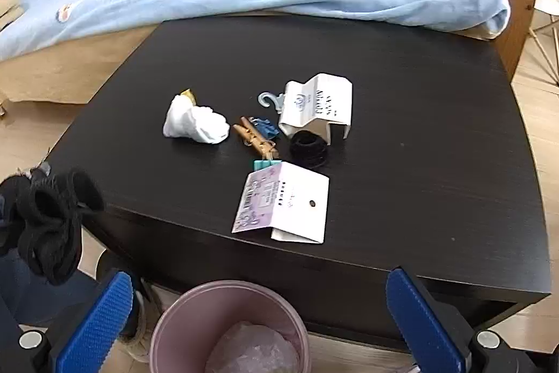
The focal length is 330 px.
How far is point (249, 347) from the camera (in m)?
0.54
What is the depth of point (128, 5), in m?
0.59
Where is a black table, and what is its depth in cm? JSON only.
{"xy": [419, 134], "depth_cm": 30.7}
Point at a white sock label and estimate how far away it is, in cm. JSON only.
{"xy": [317, 107], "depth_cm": 29.8}
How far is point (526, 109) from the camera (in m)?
0.78
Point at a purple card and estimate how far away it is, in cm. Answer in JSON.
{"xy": [284, 204], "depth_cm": 26.3}
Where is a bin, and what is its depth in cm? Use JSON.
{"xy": [171, 333], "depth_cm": 42.6}
